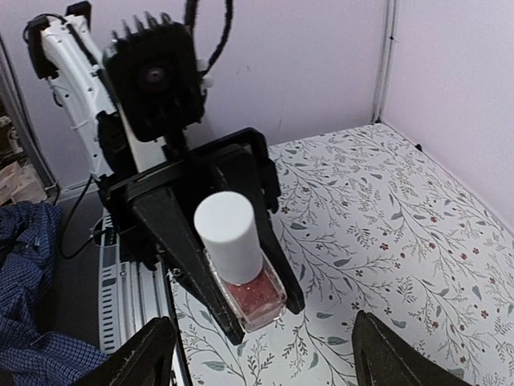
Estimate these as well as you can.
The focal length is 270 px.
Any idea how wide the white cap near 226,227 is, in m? Around 0.014 meters, I'd say.
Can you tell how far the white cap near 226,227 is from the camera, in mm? The depth is 66 millimeters.
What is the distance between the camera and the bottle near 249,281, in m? Around 0.088 meters.
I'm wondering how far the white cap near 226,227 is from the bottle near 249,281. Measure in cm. The distance is about 3.1 centimeters.
